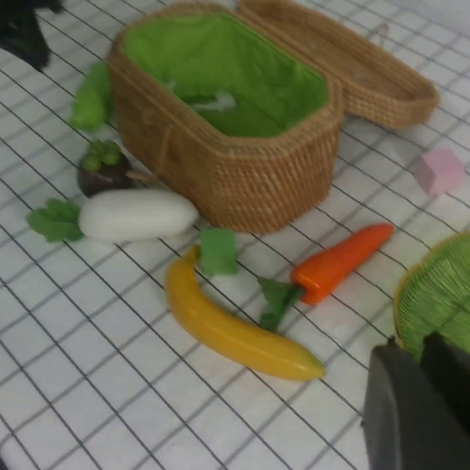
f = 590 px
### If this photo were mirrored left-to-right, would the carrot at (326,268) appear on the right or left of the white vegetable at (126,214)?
left

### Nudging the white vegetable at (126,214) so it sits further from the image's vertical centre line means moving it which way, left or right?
left

